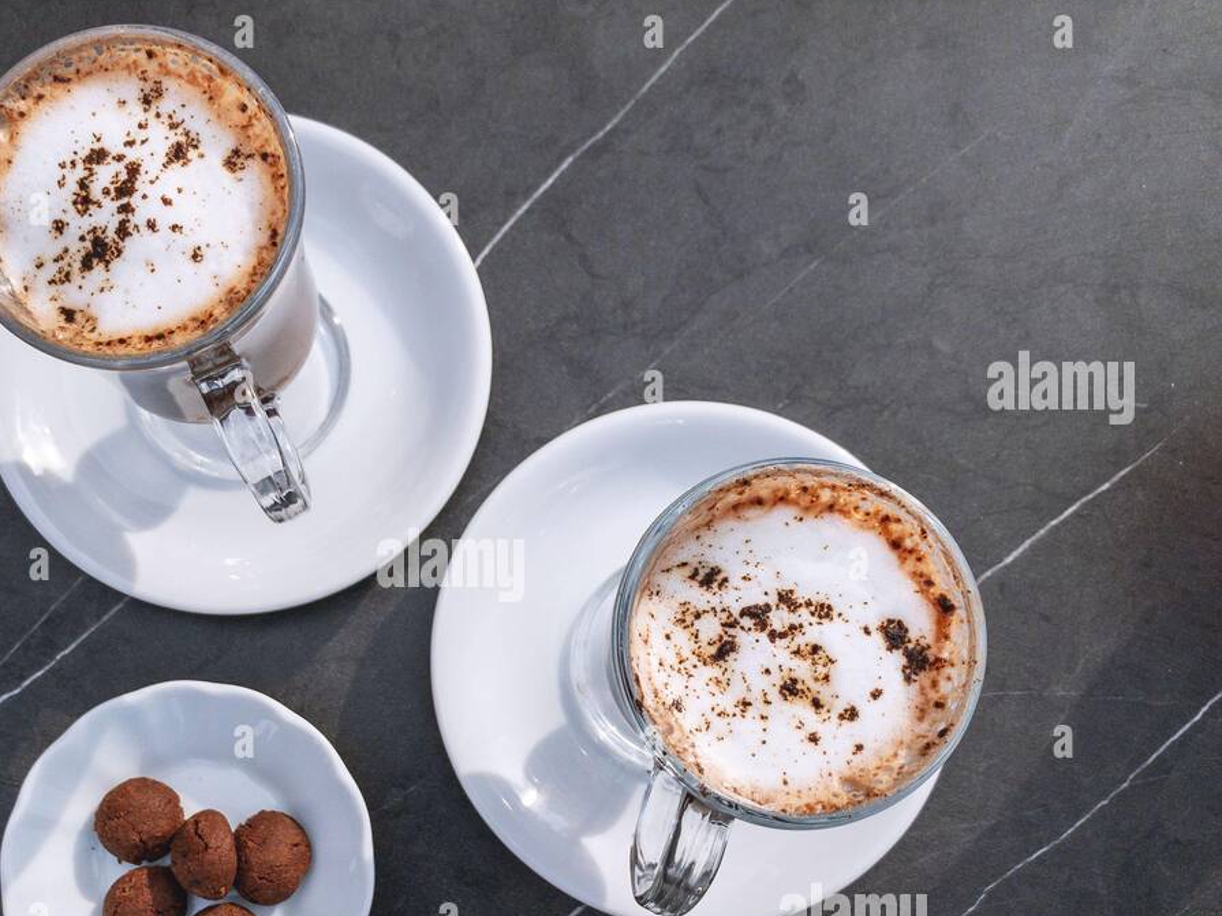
The physical width of the latte in glass mug at <803, 639> comes out to 79 millimetres.
Measured across, the glass mug handle at <254, 436> comes to 14 millimetres.
The camera is separated from the glass mug at <213, 358> by 333 millimetres.
Measured from the camera, the glass mug handle at <254, 436> is 342 millimetres away.
The 3D distance between the small white saucer at <561, 683> and the glass mug at <213, 358> comes to 121 millimetres.
